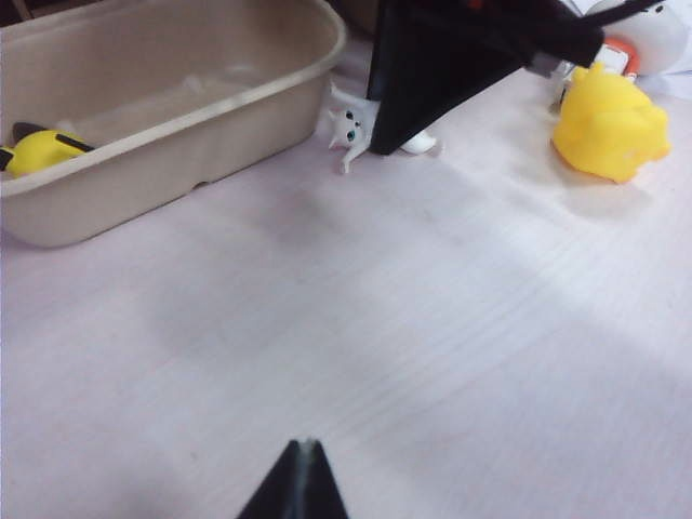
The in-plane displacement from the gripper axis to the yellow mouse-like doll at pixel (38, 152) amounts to 11.9 centimetres left and 2.1 centimetres up.
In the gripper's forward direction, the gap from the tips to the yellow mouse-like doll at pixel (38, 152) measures 12.9 centimetres.
